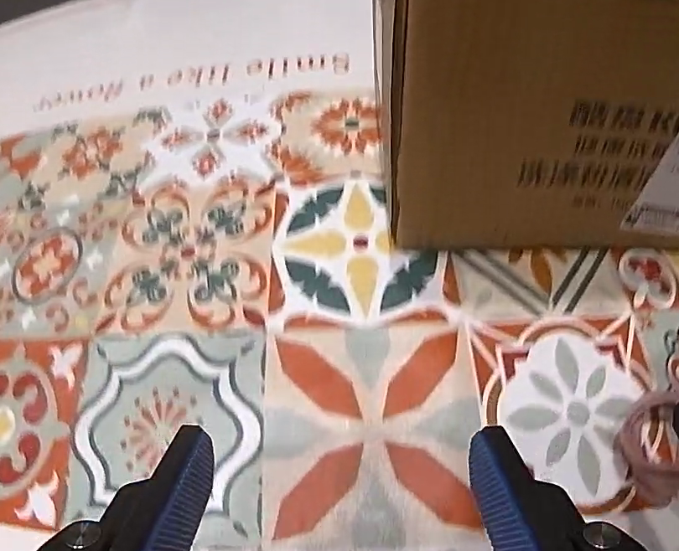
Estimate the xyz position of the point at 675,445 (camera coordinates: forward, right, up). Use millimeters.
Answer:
(187, 151, -74)

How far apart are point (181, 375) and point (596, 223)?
20.9 centimetres

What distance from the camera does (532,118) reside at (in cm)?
18.2

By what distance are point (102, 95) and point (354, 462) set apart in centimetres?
34.4

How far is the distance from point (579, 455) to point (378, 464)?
8.6 cm

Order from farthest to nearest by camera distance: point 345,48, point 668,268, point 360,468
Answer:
point 345,48
point 668,268
point 360,468

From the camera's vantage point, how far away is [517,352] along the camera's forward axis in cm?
22.1

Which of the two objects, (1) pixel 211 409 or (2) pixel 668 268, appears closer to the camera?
(1) pixel 211 409

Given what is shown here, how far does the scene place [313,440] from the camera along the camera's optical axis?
202mm

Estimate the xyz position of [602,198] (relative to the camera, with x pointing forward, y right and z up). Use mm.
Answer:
(215, 121, 37)

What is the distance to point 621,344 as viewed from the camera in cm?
21.9

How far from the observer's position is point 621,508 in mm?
174

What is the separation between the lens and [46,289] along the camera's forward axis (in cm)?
25.5

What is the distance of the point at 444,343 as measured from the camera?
226 mm

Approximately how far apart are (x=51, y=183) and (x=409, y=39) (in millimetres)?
264

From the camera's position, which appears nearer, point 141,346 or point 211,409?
point 211,409

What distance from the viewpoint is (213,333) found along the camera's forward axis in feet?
0.767

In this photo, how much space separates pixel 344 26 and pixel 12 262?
319mm

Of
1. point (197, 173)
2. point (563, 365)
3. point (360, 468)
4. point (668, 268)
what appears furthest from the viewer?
point (197, 173)

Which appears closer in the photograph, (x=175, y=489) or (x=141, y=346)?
(x=175, y=489)

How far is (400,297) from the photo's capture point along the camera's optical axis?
0.241m

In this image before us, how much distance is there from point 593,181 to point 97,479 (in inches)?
9.96

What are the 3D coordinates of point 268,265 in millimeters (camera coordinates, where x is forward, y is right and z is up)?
(256, -35, 5)
